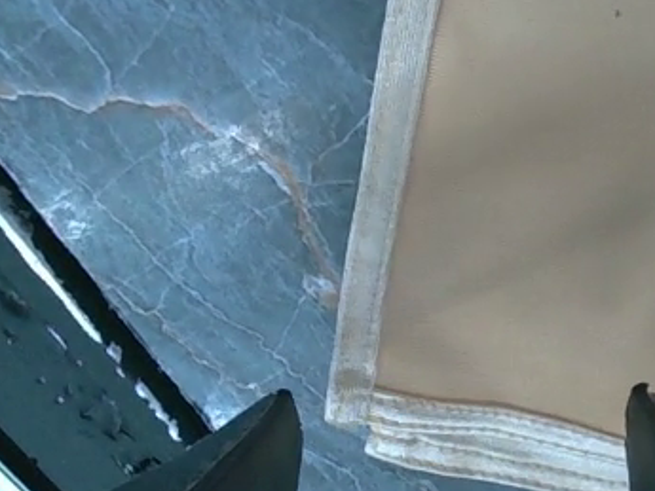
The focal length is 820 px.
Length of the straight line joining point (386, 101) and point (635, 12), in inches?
Somewhere around 1.7in.

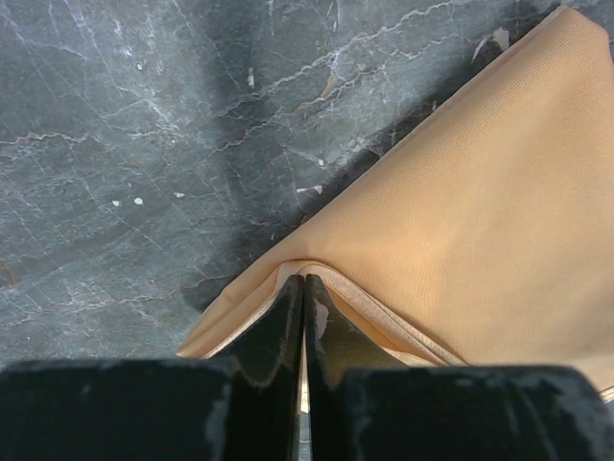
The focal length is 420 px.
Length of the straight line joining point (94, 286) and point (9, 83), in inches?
Somewhere around 3.0in.

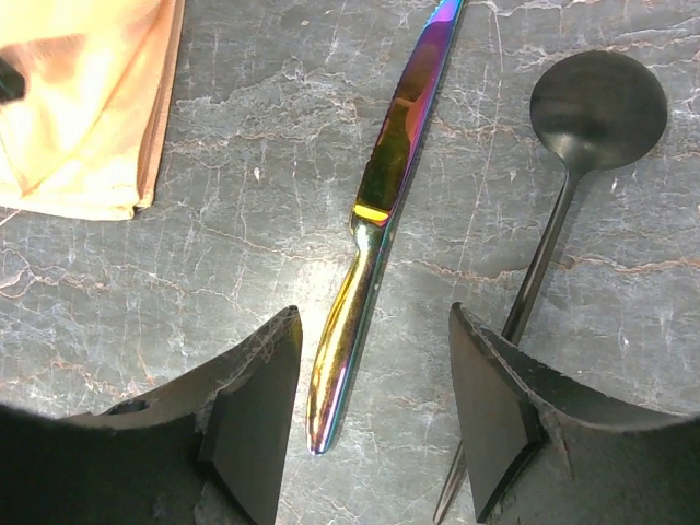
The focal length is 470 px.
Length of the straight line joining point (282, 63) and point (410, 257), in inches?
Somewhere around 4.4in.

